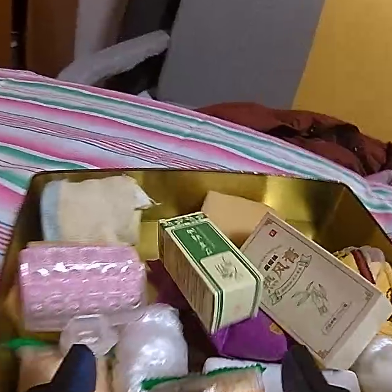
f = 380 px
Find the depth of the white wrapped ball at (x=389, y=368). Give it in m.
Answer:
It's 0.199 m away.
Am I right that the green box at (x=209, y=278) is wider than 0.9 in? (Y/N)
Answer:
Y
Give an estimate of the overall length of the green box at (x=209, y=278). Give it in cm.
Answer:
Somewhere around 7.3 cm.
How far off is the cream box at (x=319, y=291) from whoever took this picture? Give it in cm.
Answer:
Roughly 20.1 cm.
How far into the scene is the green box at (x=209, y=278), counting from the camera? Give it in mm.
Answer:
192 mm.
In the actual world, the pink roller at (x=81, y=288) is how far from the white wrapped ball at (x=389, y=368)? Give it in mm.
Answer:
Approximately 185 mm.
